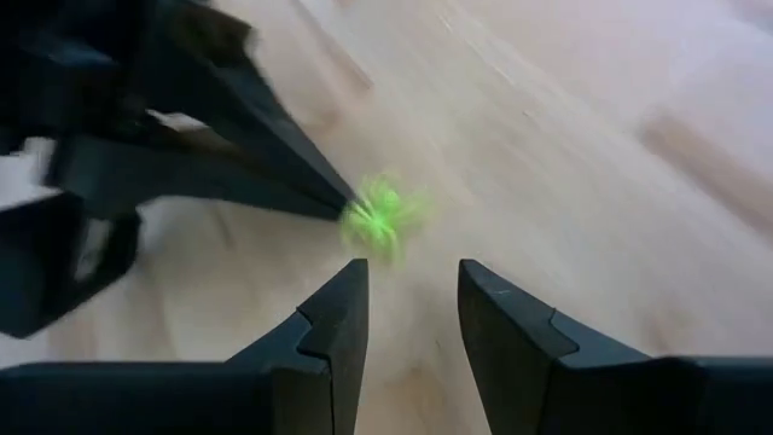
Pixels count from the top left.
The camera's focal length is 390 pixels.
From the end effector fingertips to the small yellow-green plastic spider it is 3.7 cm.
